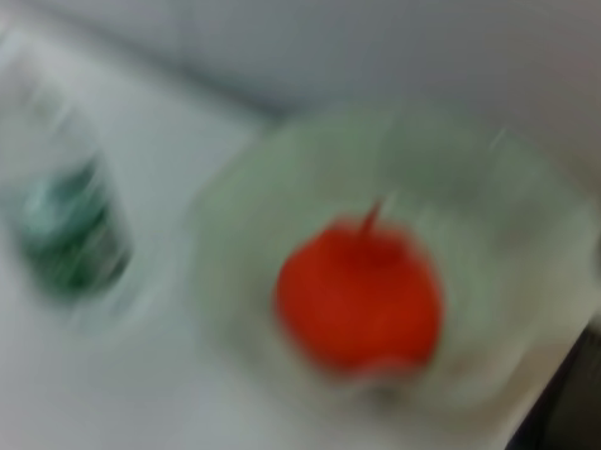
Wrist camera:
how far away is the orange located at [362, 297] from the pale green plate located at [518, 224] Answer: roughly 12.1 cm
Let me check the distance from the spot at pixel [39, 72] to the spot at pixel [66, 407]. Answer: approx 32.1 cm
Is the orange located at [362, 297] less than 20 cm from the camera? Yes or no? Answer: no
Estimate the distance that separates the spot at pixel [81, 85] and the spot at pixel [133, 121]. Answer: Just about 7.2 cm.
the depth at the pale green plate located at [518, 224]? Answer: It's roughly 44.0 cm from the lens.
